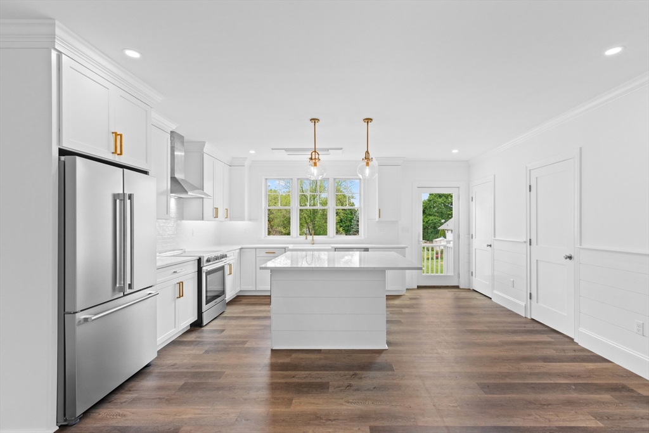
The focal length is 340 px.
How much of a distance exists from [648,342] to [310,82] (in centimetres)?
359

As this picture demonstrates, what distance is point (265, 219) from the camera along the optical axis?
6.82 m

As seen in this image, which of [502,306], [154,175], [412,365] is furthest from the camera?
[502,306]

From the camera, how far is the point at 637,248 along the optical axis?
2.99 m

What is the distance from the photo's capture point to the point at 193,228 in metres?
5.57

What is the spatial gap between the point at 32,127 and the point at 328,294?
2.69 m

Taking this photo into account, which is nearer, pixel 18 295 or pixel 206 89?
pixel 18 295

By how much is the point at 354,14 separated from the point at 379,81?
1.00 metres

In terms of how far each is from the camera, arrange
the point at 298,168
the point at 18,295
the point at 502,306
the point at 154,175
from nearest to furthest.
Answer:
the point at 18,295 → the point at 154,175 → the point at 502,306 → the point at 298,168

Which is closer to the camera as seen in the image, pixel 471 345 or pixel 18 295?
pixel 18 295

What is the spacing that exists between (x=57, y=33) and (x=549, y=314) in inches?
214

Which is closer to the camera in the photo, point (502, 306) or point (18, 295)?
point (18, 295)

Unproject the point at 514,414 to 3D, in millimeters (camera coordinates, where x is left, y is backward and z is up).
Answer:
(-1285, -2320, -1338)

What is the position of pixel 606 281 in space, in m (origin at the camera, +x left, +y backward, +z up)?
(-2.72, -3.30, -0.62)

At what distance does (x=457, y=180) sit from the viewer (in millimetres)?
6809

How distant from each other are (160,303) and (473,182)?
18.8ft

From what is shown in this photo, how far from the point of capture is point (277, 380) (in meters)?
2.83

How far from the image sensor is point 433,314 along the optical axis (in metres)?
4.86

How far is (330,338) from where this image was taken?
139 inches

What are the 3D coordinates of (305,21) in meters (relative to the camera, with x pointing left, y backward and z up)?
(0.12, -2.08, 1.18)

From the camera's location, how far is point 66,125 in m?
2.20

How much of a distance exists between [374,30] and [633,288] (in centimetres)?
312

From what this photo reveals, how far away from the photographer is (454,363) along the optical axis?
3162mm
